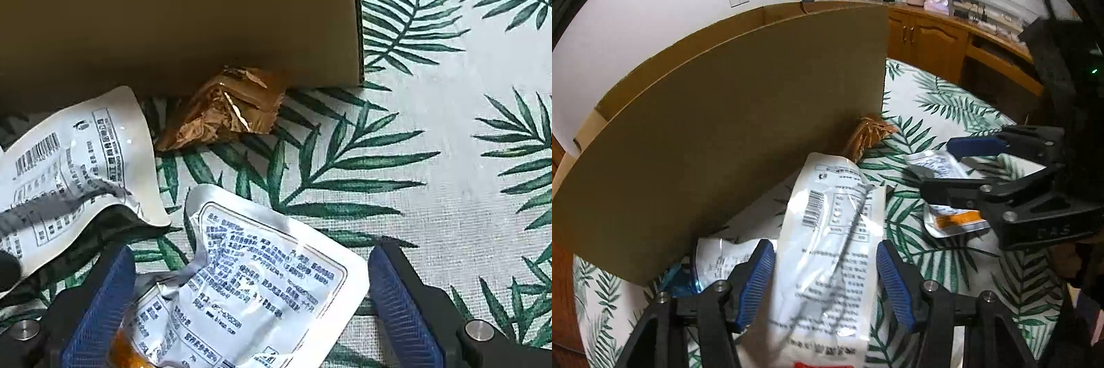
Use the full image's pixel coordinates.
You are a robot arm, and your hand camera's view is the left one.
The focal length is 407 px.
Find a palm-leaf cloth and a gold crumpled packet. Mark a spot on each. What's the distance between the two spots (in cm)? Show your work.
Palm-leaf cloth: at (526, 168), depth ≈ 12.7 cm
Gold crumpled packet: at (229, 109), depth ≈ 15.0 cm
Offset across the image ≈ 11.4 cm
Depth offset = 15.0 - 12.7 = 2.3 cm
Total distance = sqrt(offset across the image^2 + depth offset^2) = sqrt(11.4^2 + 2.3^2) = 11.6 cm
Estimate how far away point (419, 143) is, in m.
0.148
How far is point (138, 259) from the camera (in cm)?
14.4
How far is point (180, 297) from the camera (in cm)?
11.2
